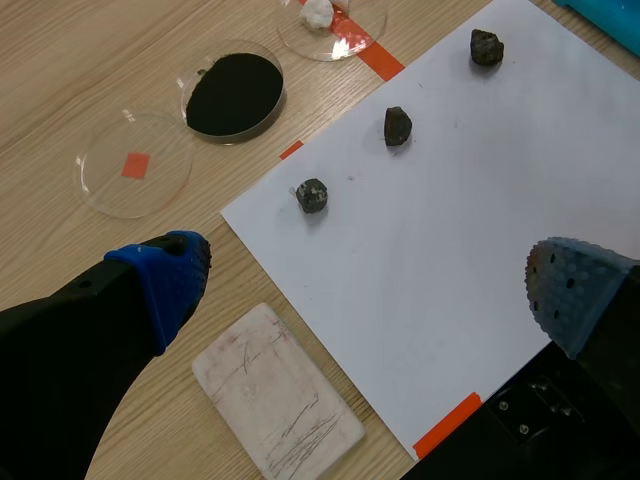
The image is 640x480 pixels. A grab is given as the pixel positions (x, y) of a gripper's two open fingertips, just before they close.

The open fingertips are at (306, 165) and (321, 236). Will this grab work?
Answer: Yes

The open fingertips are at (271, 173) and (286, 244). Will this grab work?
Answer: No

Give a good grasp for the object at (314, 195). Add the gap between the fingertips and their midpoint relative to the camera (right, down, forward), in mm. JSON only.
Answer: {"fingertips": [[284, 208], [342, 191]], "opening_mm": 42, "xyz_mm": [-7, -33, 274]}

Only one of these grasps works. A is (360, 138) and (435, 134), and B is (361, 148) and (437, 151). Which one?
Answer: A

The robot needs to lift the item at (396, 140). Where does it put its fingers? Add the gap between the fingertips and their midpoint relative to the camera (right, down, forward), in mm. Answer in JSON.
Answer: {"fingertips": [[370, 131], [424, 128]], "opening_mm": 39, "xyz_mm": [53, -85, 284]}

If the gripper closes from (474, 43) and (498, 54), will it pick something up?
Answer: No

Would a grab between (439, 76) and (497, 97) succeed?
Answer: No

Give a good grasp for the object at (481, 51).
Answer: [[454, 38], [514, 68]]

